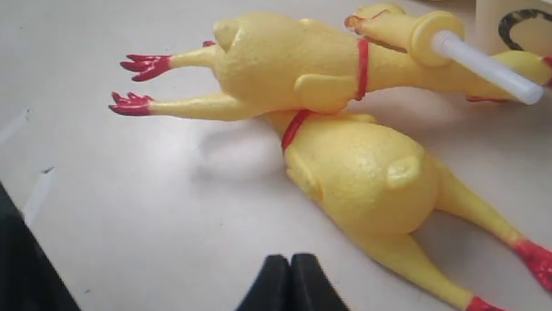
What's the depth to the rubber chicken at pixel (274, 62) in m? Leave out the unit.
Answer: 0.332
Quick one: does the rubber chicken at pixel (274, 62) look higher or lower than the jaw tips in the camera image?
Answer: higher
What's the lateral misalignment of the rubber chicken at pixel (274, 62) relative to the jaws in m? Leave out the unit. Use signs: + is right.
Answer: -0.008
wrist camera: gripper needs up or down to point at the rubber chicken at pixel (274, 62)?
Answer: up
